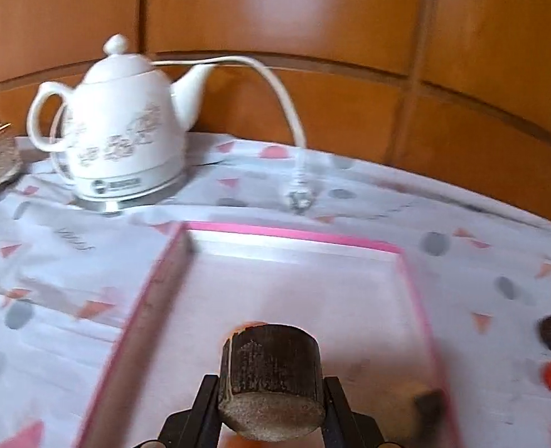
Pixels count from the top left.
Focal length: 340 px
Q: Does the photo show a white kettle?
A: Yep.
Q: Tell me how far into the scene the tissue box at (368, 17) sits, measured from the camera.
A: Tissue box not found.
